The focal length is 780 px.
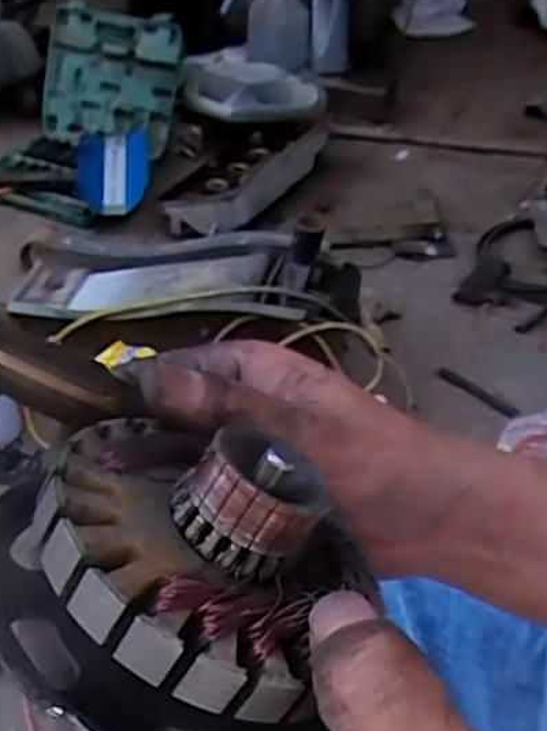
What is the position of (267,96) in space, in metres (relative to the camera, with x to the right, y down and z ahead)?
(-0.015, -0.543, 1.703)

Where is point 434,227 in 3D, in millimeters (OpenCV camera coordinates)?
(282, -236, 1439)

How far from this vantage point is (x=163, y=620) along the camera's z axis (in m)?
0.149

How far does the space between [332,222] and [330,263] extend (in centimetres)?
33.6

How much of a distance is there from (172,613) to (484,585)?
0.167 m

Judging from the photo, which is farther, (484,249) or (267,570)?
(484,249)

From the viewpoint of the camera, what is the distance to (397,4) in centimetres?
217.6

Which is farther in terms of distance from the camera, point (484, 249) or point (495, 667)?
point (484, 249)

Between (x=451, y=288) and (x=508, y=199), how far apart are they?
311mm

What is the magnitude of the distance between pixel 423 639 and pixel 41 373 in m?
0.289

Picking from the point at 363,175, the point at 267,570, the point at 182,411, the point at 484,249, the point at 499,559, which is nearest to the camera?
the point at 267,570

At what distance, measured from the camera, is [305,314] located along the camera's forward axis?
3.539 feet

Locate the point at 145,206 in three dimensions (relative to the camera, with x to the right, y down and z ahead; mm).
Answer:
(-233, -282, 1463)

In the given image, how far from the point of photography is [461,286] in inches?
52.66

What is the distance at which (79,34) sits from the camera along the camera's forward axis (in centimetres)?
172.5

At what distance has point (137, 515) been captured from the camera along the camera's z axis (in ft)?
0.572

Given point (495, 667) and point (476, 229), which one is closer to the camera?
point (495, 667)

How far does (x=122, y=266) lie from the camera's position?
4.139 feet

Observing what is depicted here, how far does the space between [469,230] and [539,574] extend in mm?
1262

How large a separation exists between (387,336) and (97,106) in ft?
2.893

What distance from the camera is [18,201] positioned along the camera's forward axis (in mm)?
1525

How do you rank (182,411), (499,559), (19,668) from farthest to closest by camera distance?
(499,559)
(182,411)
(19,668)

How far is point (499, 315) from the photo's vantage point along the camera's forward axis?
1.299 metres
